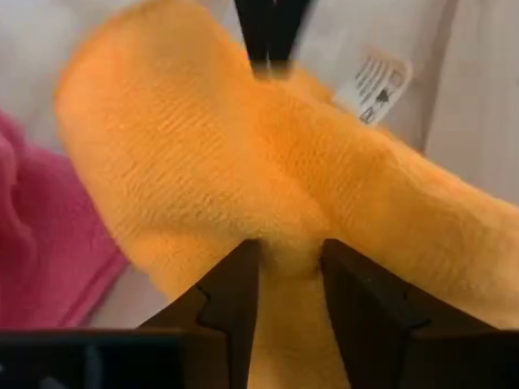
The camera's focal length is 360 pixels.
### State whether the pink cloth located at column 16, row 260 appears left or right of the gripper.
Left

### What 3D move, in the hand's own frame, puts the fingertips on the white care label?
Right: 3.7 centimetres, then up: 4.0 centimetres, then forward: 6.9 centimetres

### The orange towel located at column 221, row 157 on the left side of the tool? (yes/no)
Yes

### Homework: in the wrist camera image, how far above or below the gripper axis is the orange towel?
Up: 2.6 centimetres

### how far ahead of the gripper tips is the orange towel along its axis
1.4 centimetres

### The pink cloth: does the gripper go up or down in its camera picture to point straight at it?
Down

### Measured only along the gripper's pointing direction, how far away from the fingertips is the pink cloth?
1.9 centimetres

